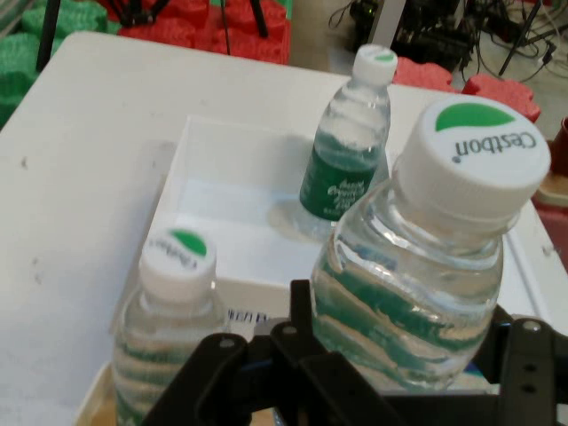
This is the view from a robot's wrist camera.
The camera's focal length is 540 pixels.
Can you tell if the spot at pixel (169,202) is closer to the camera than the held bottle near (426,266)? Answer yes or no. no
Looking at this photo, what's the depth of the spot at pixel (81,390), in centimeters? approx. 37.7 cm
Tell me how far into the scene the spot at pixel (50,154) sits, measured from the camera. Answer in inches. approx. 21.7 in
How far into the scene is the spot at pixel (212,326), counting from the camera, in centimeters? approx. 24.7 cm
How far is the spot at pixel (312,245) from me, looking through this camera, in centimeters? approx. 51.6 cm
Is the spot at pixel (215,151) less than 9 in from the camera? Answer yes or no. no
